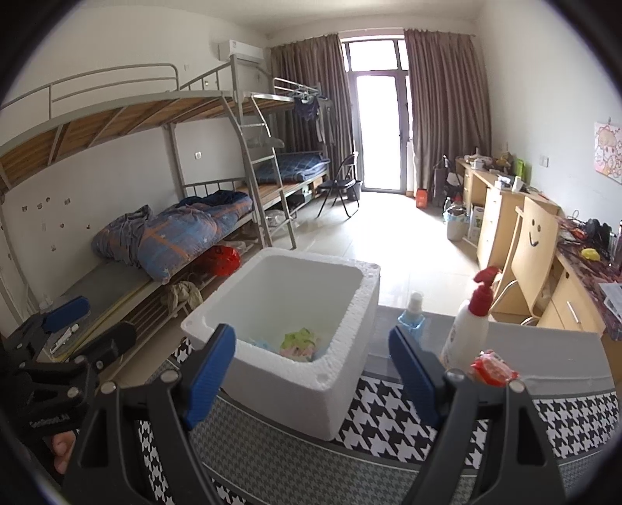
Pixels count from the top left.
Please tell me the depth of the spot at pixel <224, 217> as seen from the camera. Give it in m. 1.63 m
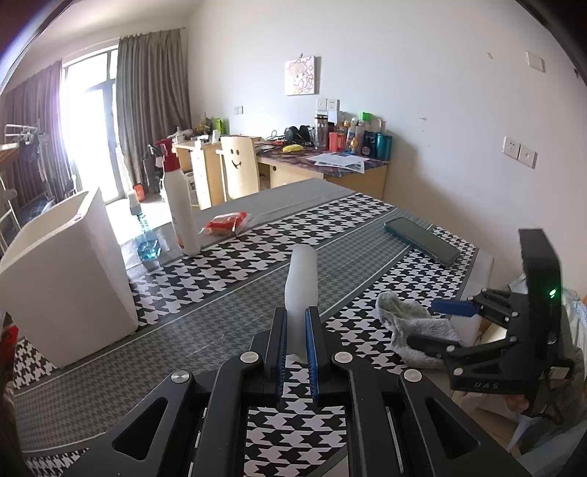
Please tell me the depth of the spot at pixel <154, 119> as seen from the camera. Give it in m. 2.51 m
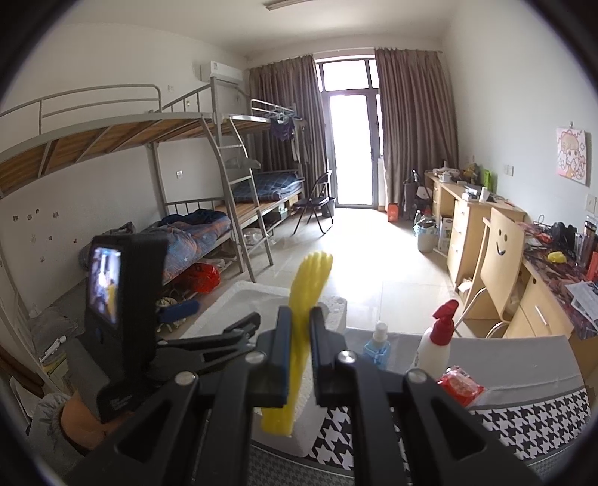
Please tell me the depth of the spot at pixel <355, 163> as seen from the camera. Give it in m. 3.49 m
